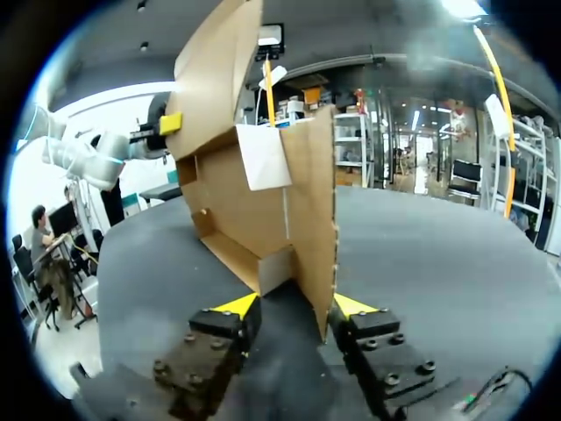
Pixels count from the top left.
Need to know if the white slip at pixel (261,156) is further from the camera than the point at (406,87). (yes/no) No.
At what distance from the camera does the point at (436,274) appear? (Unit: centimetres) 15.2 cm.
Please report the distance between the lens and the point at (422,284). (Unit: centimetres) 14.4 cm.
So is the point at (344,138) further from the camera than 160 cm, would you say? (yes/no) Yes.
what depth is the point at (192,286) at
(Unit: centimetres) 17.2 cm.
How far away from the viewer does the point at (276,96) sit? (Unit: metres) 3.065 m.
